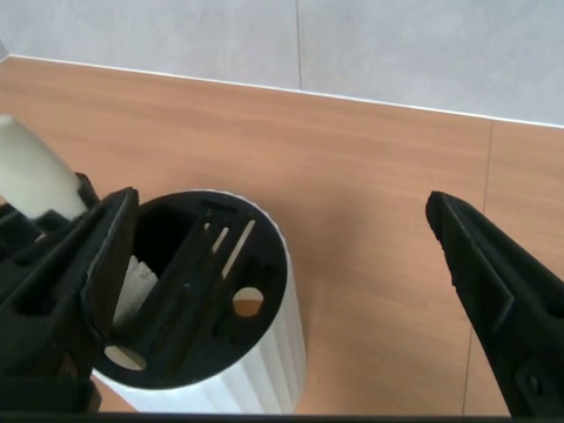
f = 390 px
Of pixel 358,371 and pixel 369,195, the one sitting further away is pixel 369,195.
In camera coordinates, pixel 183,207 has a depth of twenty-nine centimetres.
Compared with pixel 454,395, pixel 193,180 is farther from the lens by twenty-five centimetres.
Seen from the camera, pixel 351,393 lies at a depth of thirty-nine centimetres.
